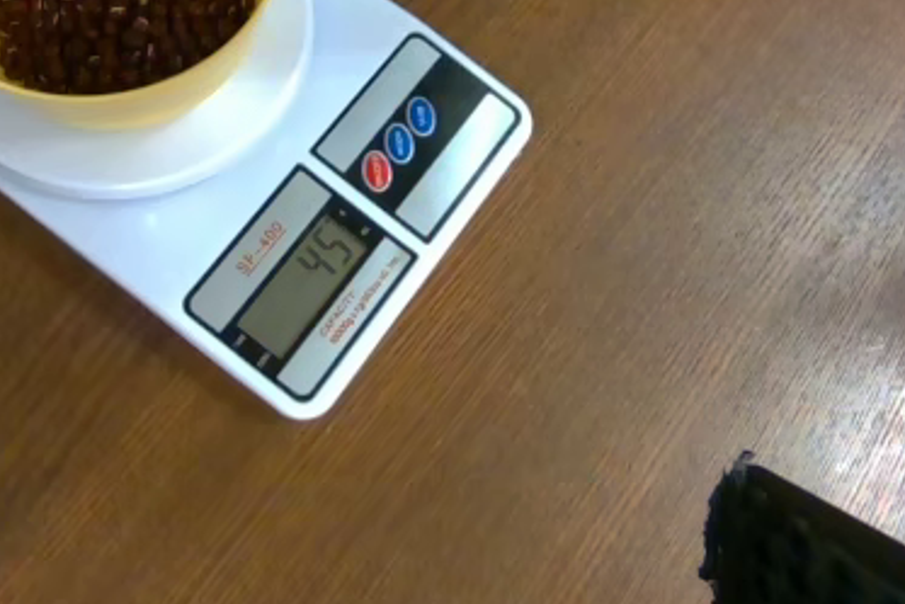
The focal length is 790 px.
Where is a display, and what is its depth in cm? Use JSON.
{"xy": [292, 302], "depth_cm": 27.9}
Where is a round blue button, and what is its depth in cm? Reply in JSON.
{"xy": [420, 112], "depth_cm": 30.6}
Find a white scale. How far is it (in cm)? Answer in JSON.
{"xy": [270, 212], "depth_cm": 28.6}
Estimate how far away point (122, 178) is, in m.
0.274
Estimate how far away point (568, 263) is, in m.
0.310
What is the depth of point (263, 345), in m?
0.274
